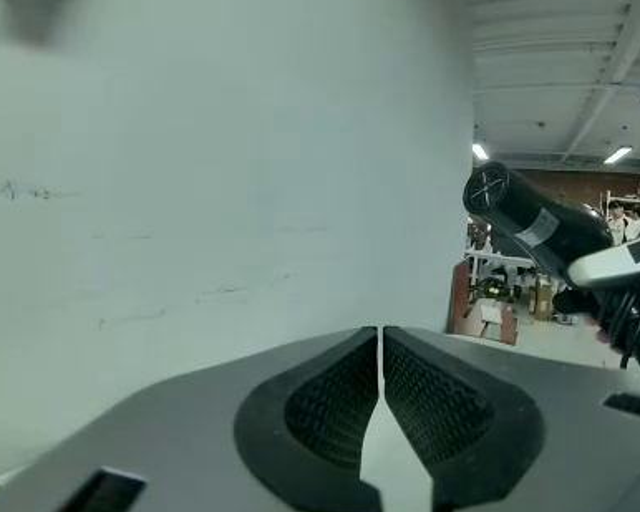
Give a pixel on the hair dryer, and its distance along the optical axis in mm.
<538, 222>, 146 millimetres
